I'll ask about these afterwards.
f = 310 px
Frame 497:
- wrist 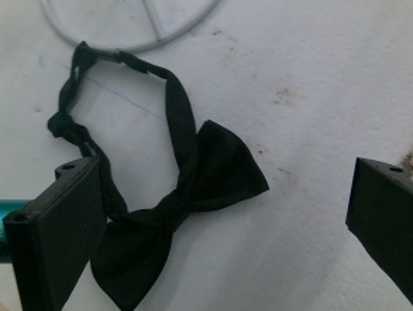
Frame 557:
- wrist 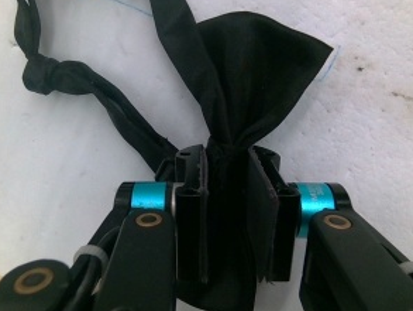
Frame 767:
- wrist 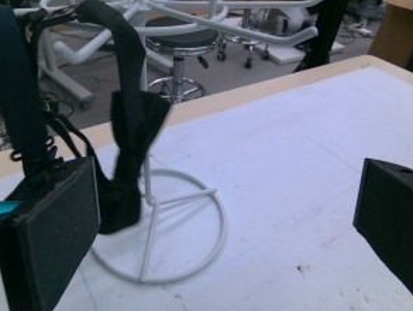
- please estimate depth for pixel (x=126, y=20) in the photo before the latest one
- 12.0 cm
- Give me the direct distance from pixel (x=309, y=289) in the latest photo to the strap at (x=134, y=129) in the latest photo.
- 20.9 cm
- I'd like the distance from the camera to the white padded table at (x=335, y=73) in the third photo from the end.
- 16.5 cm
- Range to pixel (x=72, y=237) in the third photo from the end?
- 7.6 cm
